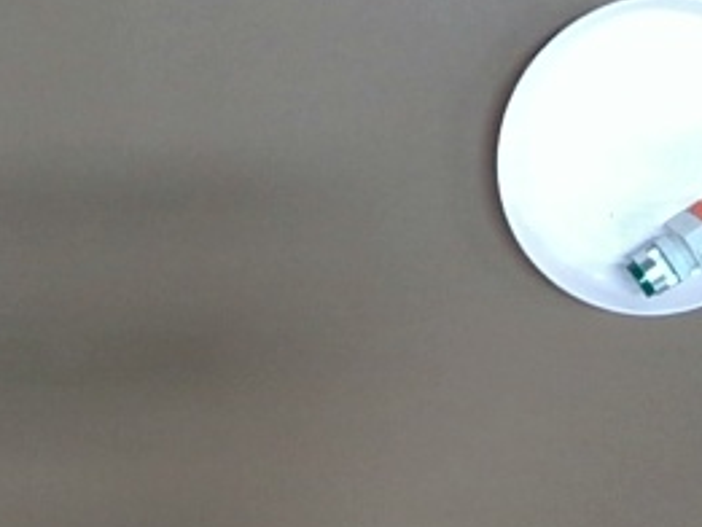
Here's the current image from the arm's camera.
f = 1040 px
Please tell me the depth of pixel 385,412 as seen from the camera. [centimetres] About 64.8 centimetres
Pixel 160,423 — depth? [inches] About 25.4 inches
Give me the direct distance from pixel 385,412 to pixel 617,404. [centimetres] About 14.3 centimetres
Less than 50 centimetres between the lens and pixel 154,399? No
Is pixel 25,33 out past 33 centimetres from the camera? Yes
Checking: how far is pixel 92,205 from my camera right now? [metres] About 0.614 metres
